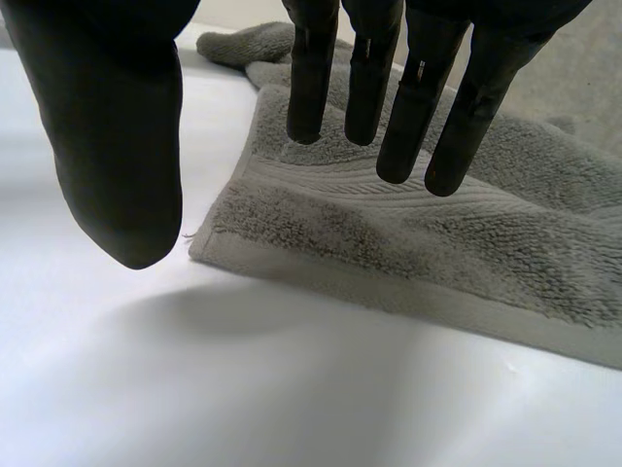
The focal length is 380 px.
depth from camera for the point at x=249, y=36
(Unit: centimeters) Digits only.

39.6

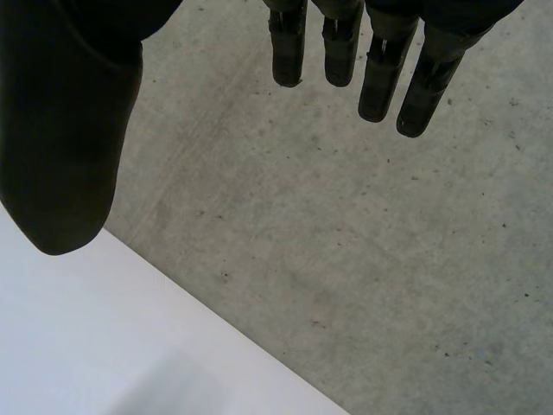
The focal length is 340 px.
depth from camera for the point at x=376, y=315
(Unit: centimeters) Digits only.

65.6

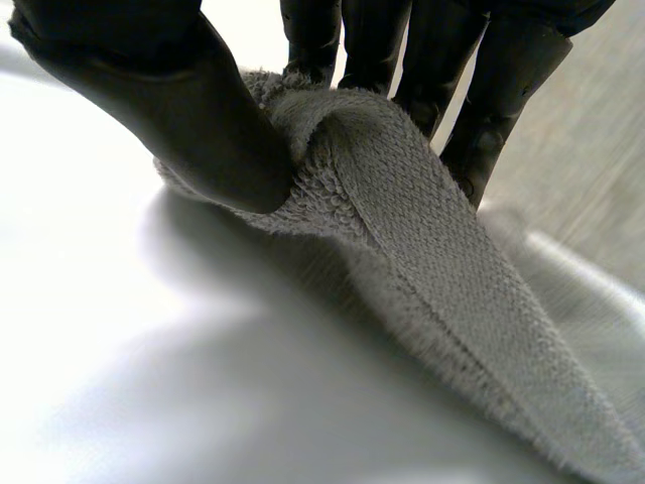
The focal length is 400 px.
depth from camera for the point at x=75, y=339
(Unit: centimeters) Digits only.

29.6

